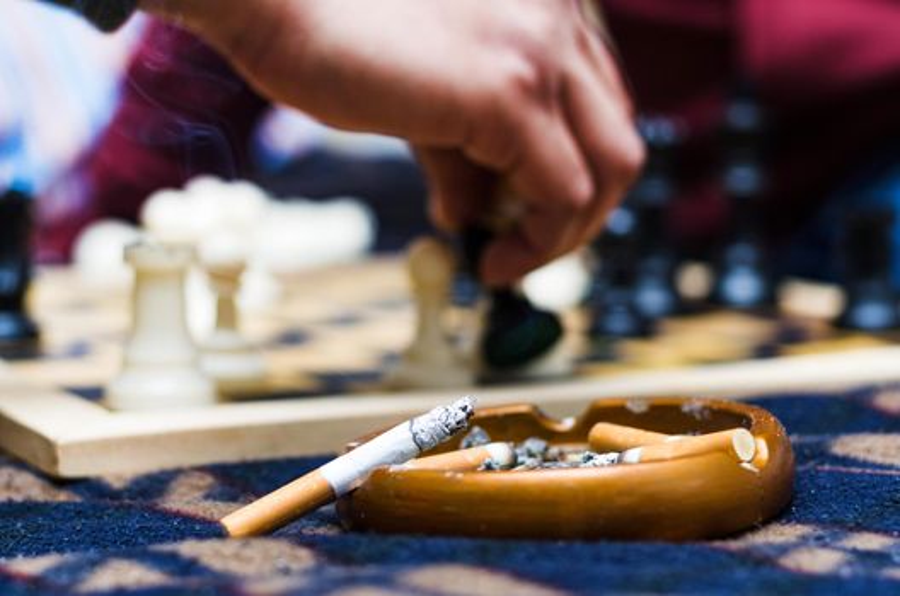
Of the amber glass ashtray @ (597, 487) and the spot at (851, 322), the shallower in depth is the amber glass ashtray @ (597, 487).
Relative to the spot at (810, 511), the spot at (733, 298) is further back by 13 inches.
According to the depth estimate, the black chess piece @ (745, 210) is 32 inches from the camera.
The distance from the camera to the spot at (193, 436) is 22 inches.
